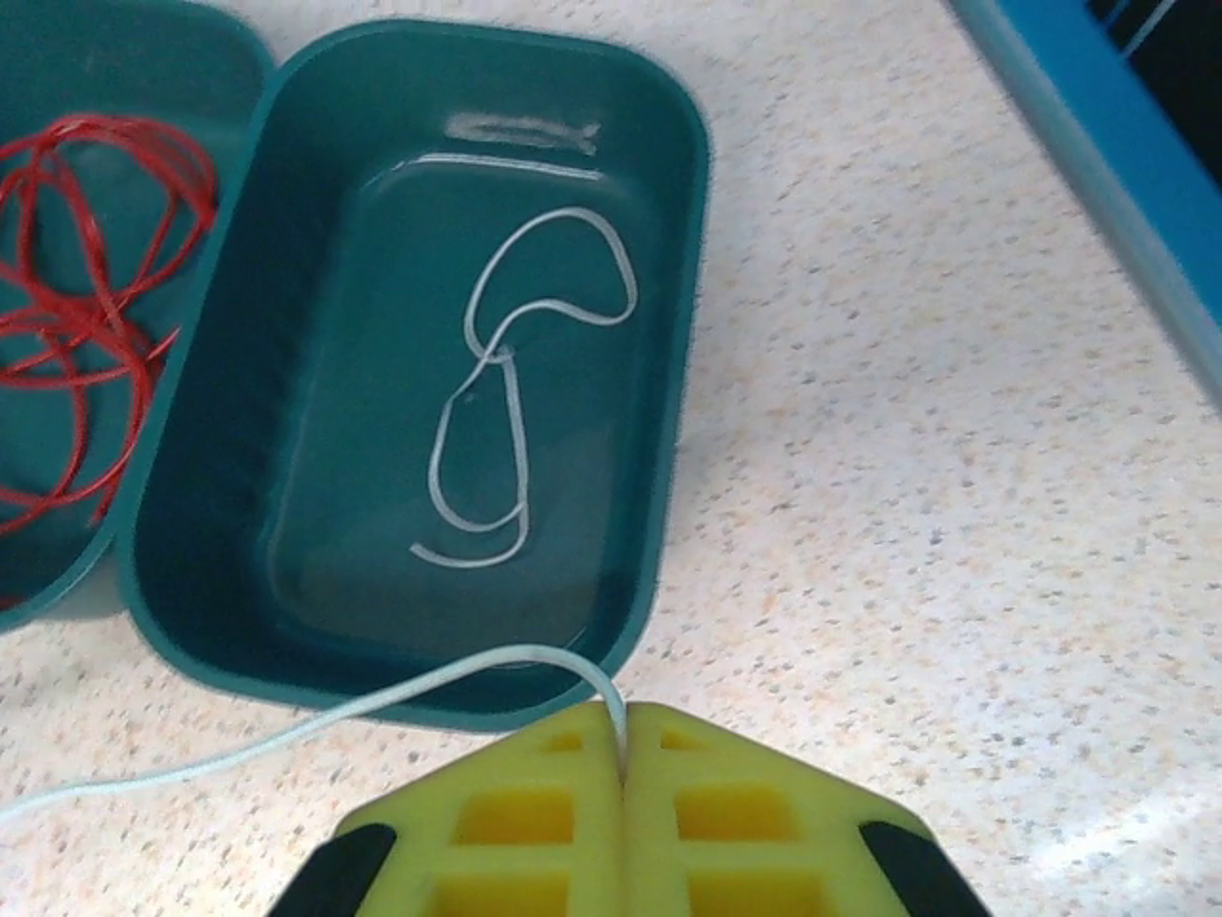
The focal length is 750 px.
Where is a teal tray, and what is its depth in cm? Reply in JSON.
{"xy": [409, 142], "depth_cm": 31.9}
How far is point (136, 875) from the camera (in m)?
0.259
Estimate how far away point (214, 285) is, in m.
0.248
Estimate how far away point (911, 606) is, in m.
0.278
